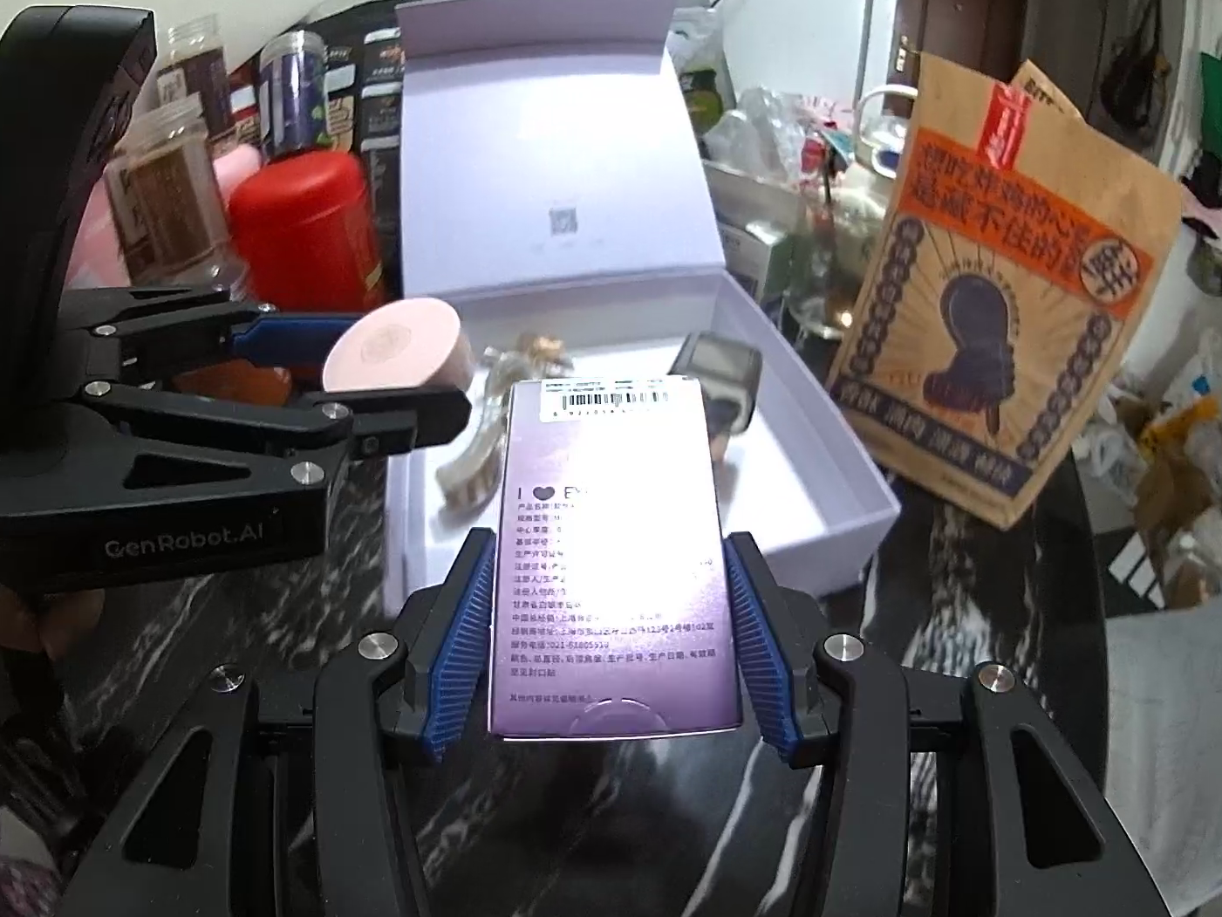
Using the red canister as the anchor, say whether the purple carton at pixel (611,602) is right or left of it in the image. Return JSON. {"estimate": "right"}
In the robot's view, is the purple carton at pixel (611,602) wider than 4 inches? Return JSON. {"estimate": false}
Keeping the purple carton at pixel (611,602) where it is, which way must the paper bag at pixel (1027,236) be moved to reach it, right or left? Return JSON. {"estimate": "left"}
quick depth q: does the purple carton at pixel (611,602) need to go farther from the cam or closer to the cam to get to the paper bag at pixel (1027,236)? Return JSON. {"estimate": "farther"}
For a robot that picked up the white fridge at pixel (808,19), which way would it carry it to reach the purple carton at pixel (611,602), left or right in the frame? Return JSON. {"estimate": "left"}
